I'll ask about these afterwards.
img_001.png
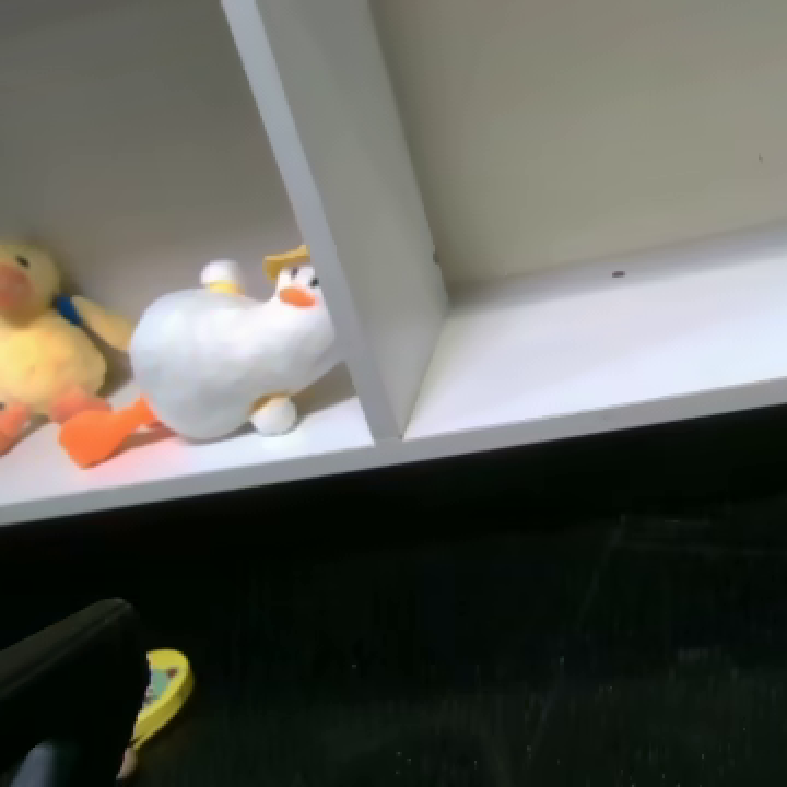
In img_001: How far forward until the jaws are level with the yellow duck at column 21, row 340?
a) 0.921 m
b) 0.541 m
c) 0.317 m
c) 0.317 m
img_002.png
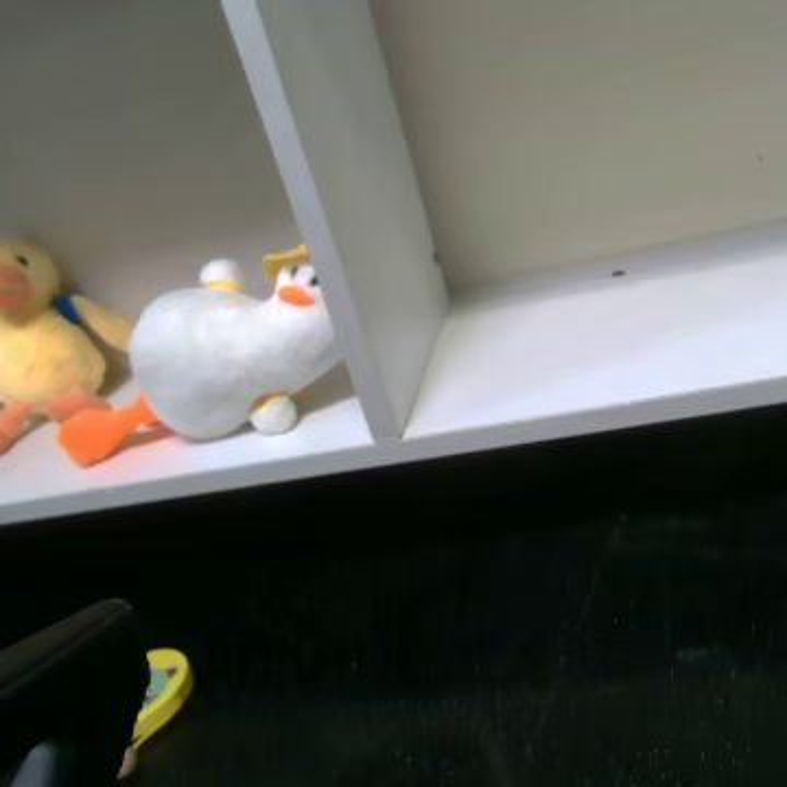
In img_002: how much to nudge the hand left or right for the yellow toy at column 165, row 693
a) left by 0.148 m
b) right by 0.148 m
a) left by 0.148 m
